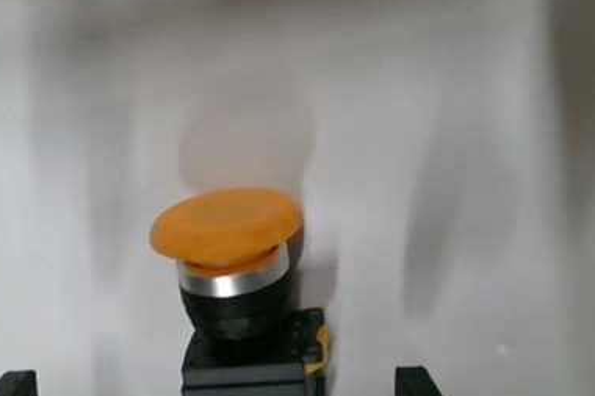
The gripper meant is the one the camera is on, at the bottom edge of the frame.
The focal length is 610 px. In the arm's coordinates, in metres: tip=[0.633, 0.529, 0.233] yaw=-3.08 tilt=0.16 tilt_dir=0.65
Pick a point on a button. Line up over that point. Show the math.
Button: at (227, 296)
Where the gripper would land: (216, 379)
Offset right in the image ~ 0.006 m
Offset up in the image ~ 0.029 m
Image right, in the arm's axes = (cos(yaw), sin(yaw)) = (cos(-3.08), sin(-3.08)) = (-0.998, -0.062)
Image up, in the arm's axes = (-sin(yaw), cos(yaw)) = (0.062, -0.998)
Move = offset right * image right + offset up * image up = 0.006 * (-0.998, -0.062) + 0.029 * (0.062, -0.998) = (-0.004, -0.029) m
New position = tip + move = (0.633, 0.529) + (-0.004, -0.029) = (0.629, 0.500) m
Length of the move = sqrt((-0.004)**2 + (-0.029)**2) = 0.029 m
Lined up already (within 0.02 m)? 0.029 >= 0.02, so no
